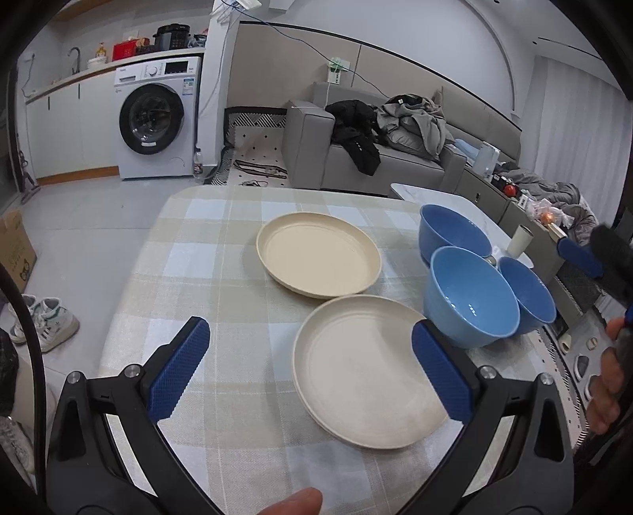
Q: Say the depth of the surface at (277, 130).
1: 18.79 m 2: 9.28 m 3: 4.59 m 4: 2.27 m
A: 4
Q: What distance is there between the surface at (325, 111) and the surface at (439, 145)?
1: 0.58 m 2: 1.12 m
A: 2
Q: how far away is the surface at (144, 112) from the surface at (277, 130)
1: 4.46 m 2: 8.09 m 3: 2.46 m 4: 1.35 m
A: 4
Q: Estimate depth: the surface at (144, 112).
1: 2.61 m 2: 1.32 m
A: 2
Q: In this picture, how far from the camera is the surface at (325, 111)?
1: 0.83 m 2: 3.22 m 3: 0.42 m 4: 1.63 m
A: 4
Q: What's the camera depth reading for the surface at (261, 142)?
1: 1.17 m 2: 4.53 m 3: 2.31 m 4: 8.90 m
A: 3
